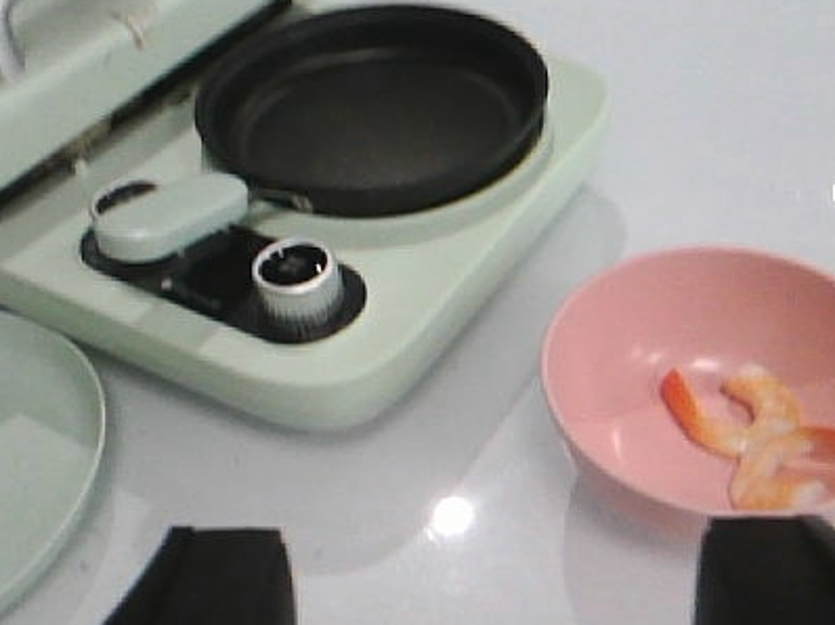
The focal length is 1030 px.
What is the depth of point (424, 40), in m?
0.53
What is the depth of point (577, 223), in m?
0.52
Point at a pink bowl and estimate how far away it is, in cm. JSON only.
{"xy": [701, 311], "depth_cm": 41.4}
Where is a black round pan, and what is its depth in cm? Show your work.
Pixel: (366, 110)
Edges: (196, 110), (544, 110)
Apparent size = 544 - 196 = 348 px
Actual size ≈ 15.9 cm
Depth = focal length · actual size / apparent size = 1030 · 15.9 / 348 = 47.1 cm
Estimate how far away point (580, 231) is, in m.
0.51
